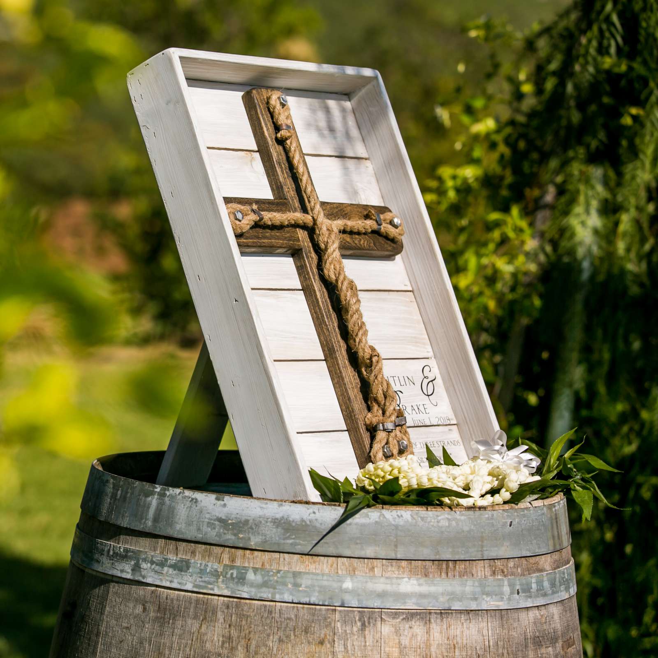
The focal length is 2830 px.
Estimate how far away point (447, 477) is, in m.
3.453
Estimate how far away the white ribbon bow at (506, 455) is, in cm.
354.8
